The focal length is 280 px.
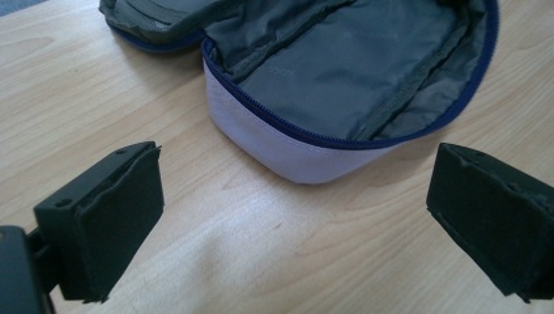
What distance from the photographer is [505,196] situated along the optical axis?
6.4cm

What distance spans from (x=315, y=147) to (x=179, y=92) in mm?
107

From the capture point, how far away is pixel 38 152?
0.166 metres

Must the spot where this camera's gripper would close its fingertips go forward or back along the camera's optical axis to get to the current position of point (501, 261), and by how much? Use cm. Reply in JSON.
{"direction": "back", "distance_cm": 4.5}

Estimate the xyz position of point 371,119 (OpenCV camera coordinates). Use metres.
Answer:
(0.059, -0.023, 0.176)

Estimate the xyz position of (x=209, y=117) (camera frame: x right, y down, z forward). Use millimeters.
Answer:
(-44, -26, 186)

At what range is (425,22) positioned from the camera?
0.687 feet

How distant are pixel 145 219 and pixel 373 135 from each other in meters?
0.135

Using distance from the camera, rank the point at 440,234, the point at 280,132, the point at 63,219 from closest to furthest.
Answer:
the point at 63,219
the point at 280,132
the point at 440,234

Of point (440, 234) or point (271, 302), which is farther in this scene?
point (440, 234)

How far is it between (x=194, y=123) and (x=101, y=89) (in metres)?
0.068

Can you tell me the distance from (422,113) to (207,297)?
159mm

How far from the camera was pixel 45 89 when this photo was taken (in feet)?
0.605

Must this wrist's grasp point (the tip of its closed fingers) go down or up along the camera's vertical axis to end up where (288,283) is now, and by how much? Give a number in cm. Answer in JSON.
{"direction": "down", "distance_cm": 6.3}

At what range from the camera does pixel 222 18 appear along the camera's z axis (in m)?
0.184

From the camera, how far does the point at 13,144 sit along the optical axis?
0.546ft

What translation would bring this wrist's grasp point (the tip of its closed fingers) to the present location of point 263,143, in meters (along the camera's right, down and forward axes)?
(-0.017, -0.009, 0.040)

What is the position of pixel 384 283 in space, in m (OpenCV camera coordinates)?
(0.057, 0.067, 0.151)

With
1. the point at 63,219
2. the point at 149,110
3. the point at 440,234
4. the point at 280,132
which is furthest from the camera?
the point at 149,110

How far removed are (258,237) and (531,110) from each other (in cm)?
22.5

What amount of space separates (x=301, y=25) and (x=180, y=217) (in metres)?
0.163

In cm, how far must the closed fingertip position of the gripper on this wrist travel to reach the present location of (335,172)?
4.4

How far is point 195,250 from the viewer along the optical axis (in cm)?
15.0

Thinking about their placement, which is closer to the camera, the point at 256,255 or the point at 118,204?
the point at 118,204

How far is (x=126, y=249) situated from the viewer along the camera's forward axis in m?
0.071

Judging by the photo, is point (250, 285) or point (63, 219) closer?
point (63, 219)

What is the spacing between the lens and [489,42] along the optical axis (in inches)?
7.16
